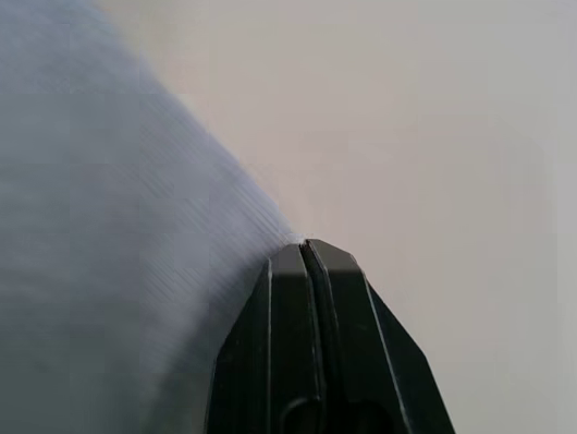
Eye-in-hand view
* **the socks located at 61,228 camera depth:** 82 millimetres
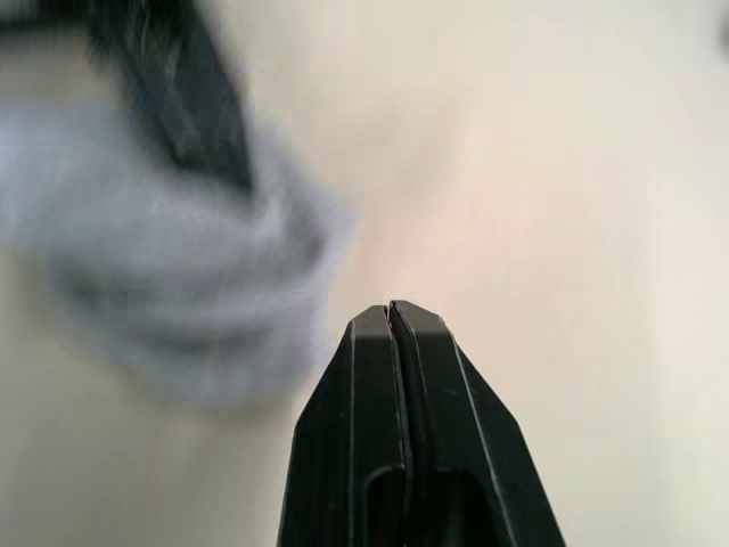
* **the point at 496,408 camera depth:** 64 millimetres
